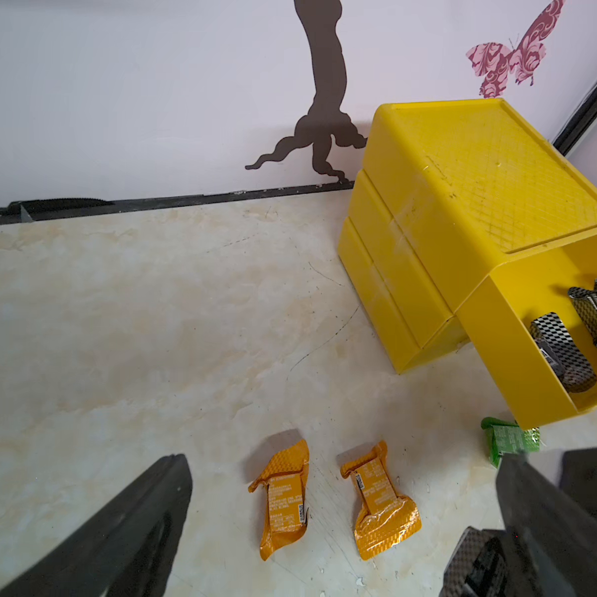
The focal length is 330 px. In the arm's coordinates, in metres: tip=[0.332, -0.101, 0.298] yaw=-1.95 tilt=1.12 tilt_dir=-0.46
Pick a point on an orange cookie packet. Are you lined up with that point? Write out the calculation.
Orange cookie packet: pixel (389, 519)
Spot straight below the gripper: (283, 530)
Error right in the image ≈ 0.107 m
Error up in the image ≈ 0.010 m
Image right, in the arm's axes = (cos(yaw), sin(yaw)) = (cos(-1.95), sin(-1.95)) = (-0.370, -0.929)
Image up, in the arm's axes = (-sin(yaw), cos(yaw)) = (0.929, -0.370)
Move = error right * image right + error up * image up = 0.107 * (-0.370, -0.929) + 0.010 * (0.929, -0.370) = (-0.030, -0.103) m
Target = tip + move = (0.332, -0.101) + (-0.030, -0.103) = (0.302, -0.204) m
Distance to move = sqrt((-0.030)^2 + (-0.103)^2) = 0.107 m
Lined up (within 0.02 m)? 0.107 >= 0.02, so no
